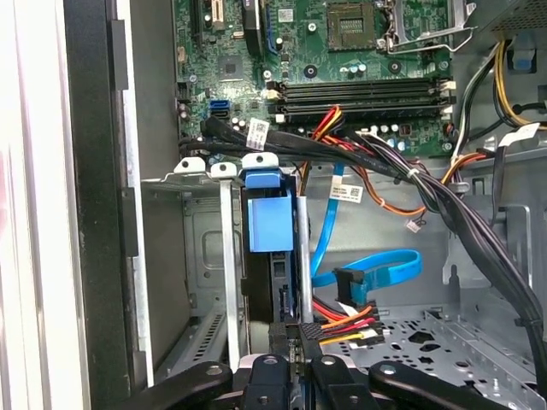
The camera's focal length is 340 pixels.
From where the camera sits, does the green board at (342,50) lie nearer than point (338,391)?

Nope.

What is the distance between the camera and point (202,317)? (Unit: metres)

0.315 metres.

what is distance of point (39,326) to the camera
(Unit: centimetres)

32.9 centimetres.

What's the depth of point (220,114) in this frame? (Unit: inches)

11.6 inches.

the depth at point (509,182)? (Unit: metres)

0.228 metres.

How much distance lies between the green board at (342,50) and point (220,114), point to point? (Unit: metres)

0.122 metres.

